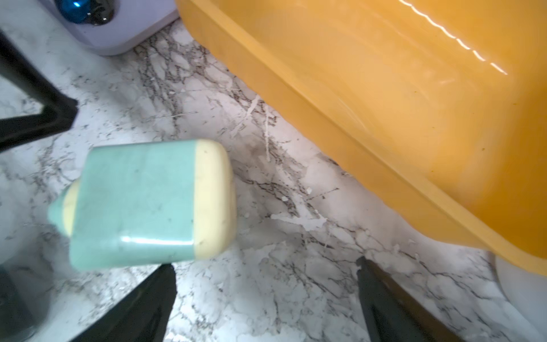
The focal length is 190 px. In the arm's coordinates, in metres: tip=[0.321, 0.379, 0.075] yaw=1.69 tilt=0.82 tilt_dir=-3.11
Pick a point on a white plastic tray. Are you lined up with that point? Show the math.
White plastic tray: at (141, 17)
Going straight down, the gripper lands at: (260, 262)
Gap right in the picture ≈ -0.133 m
Gap up in the picture ≈ 0.224 m
Picture right, in the arm's axes = (cos(yaw), sin(yaw)) = (cos(1.69), sin(1.69)) = (-0.119, 0.993)
Picture up, in the arm's axes = (-sin(yaw), cos(yaw)) = (-0.993, -0.119)
Move = gap right · picture right + gap up · picture up = -0.133 · (-0.119, 0.993) + 0.224 · (-0.993, -0.119) = (-0.207, -0.159) m
Goal = tip + move = (0.321, 0.379) + (-0.207, -0.159) = (0.114, 0.220) m
Length of the move = √((-0.207)² + (-0.159)²) = 0.261 m
Lined up (within 0.02 m)? 0.261 ≥ 0.02, so no
